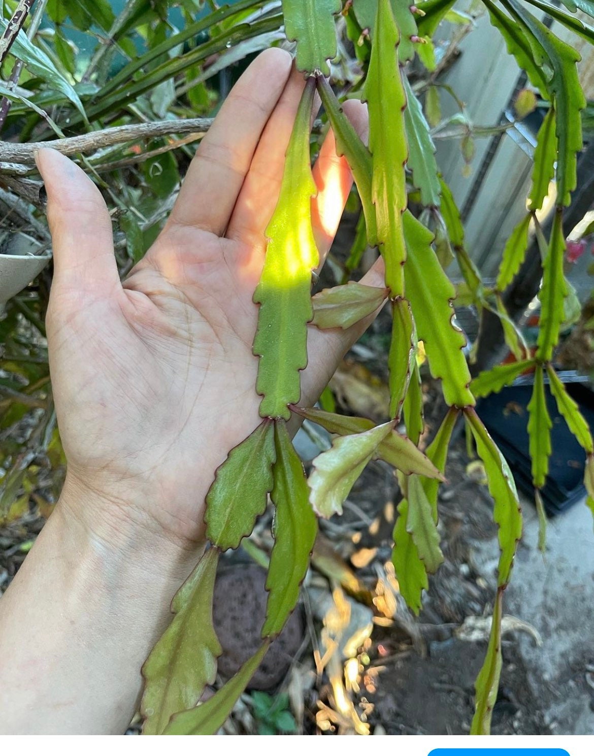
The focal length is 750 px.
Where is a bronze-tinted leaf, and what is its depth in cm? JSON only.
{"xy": [288, 533], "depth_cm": 25.3}
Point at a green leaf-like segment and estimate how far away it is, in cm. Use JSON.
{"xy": [287, 275], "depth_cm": 26.2}
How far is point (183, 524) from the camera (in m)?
0.285
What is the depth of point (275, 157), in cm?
31.0
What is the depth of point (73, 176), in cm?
26.2
